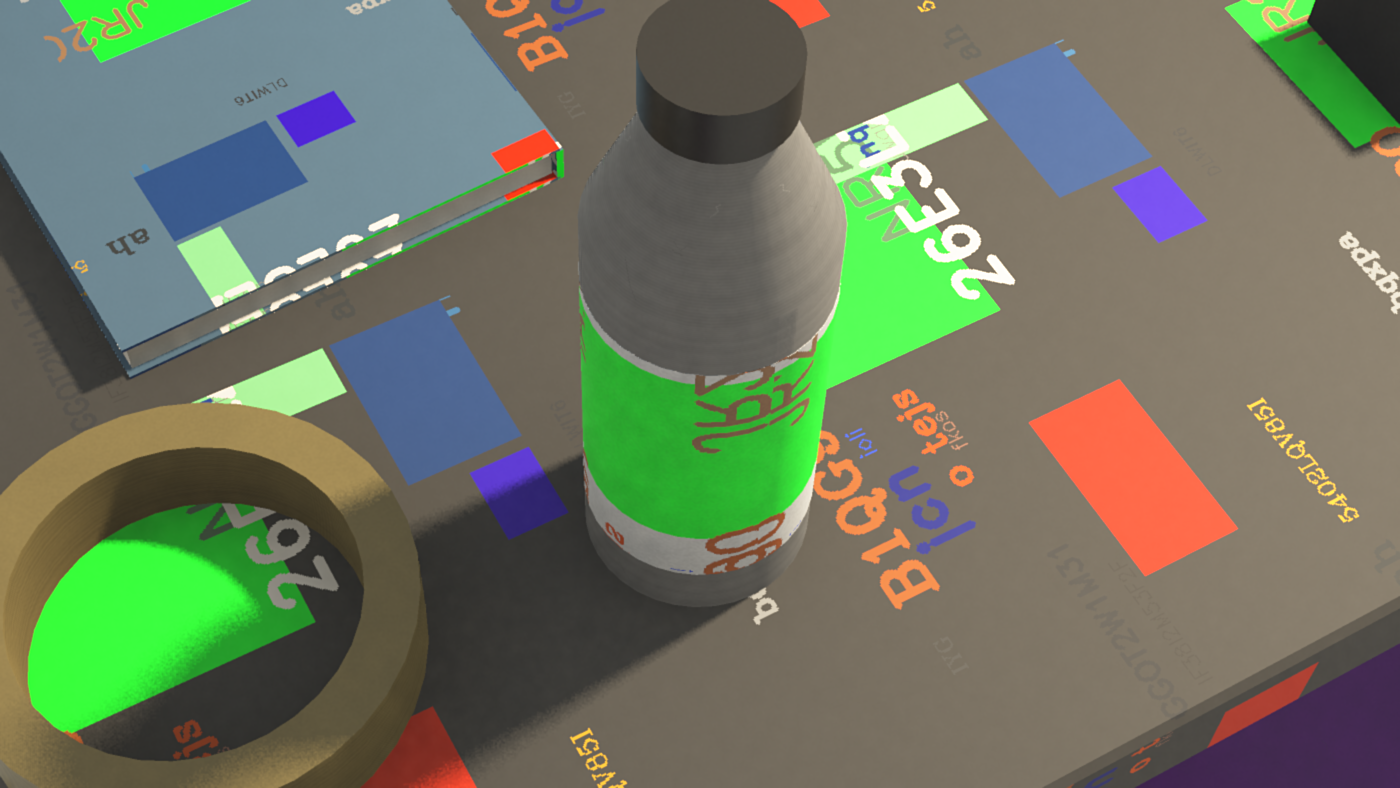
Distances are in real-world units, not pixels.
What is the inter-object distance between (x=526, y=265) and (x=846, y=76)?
4.15 inches

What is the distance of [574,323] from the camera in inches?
21.44

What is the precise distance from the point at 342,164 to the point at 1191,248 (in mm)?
216

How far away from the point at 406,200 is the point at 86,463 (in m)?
0.107

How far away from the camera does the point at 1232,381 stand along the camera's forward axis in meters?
0.541

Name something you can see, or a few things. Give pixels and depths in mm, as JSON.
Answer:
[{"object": "bottle", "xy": [707, 308], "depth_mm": 410}]

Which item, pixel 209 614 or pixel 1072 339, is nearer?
pixel 209 614

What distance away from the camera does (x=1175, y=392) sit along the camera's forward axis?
1.766 feet

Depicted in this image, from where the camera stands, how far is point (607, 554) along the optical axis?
0.501m

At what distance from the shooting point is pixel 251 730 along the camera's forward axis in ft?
1.579

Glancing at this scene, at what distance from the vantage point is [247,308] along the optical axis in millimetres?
540

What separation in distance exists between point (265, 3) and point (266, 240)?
3.13 inches

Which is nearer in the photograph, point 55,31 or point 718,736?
point 718,736

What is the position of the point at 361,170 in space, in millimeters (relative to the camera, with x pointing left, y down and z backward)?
(85, -56, -554)

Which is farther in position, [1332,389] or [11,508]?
[1332,389]

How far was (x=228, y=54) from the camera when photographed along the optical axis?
57.5cm

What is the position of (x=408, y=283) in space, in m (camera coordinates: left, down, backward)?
(0.072, -0.027, -0.550)

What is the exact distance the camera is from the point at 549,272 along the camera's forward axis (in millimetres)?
553
